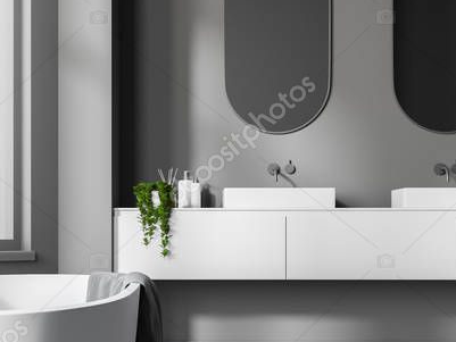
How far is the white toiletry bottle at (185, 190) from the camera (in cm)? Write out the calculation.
Opposite edges: (184, 171), (185, 208)
Real size ≈ 18.8 cm
Size in pixels = √((185 - 184)² + (208 - 171)²) = 37 px
Focal length ≈ 720 px
Depth = focal length × real size / size in pixels = 720 × 18.8 / 37 = 365.8 cm
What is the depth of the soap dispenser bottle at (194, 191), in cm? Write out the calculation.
Opposite edges: (194, 175), (193, 208)
Real size ≈ 17.0 cm
Size in pixels = √((194 - 193)² + (208 - 175)²) = 33 px
Depth = focal length × real size / size in pixels = 720 × 17.0 / 33 = 370.9 cm
